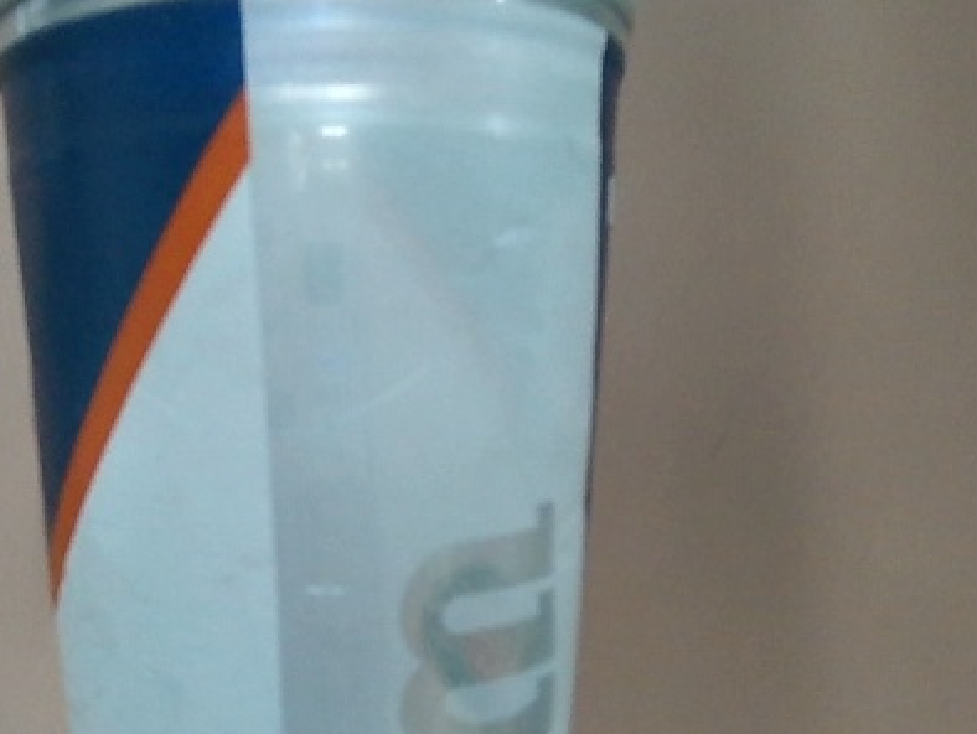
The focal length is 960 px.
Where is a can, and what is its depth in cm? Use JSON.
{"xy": [311, 132], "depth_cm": 8.4}
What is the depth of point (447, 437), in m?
0.09
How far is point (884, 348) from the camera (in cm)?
29.6
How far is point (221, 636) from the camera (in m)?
0.09
